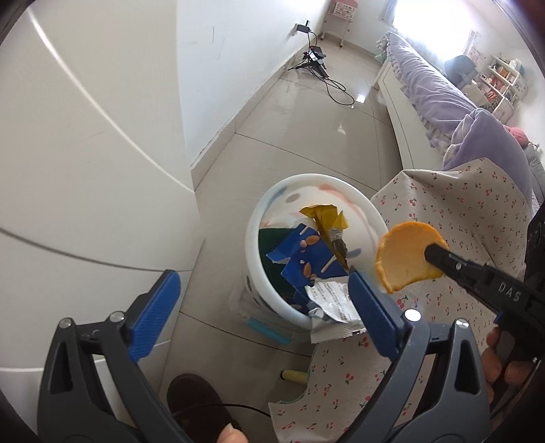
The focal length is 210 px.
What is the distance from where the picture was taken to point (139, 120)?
0.132 meters

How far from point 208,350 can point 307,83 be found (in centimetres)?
131.1

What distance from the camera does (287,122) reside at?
0.799 m

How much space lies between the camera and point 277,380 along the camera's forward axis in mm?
377

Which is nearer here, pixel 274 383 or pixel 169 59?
pixel 169 59

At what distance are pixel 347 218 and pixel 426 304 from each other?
173mm

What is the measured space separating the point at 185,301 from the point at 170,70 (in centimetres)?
45.1

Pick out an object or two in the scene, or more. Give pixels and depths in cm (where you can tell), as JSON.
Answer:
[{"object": "white bin", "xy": [254, 252], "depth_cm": 19.8}, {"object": "silver snack wrapper", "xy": [336, 308], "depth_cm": 16.9}, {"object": "cherry-print cloth", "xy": [470, 211]}, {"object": "dark shoe", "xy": [193, 390]}, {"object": "blue wrapper", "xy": [307, 259], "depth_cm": 23.7}, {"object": "tiled floor", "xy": [300, 143], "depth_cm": 74.8}]

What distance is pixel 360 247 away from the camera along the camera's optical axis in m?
0.287

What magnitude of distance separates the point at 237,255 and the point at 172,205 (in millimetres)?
284

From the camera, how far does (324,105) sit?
3.072 feet

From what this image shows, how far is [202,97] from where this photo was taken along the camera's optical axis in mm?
406

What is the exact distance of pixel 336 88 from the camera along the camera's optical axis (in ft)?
3.577

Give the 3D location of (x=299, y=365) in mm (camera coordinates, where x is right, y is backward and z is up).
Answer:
(85, -401, -360)

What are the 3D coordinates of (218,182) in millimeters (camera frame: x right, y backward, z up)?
(-134, -603, 94)

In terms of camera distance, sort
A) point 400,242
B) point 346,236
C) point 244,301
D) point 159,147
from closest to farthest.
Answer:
point 400,242, point 159,147, point 346,236, point 244,301

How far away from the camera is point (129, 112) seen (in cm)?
11.6

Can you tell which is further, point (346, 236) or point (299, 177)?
point (346, 236)
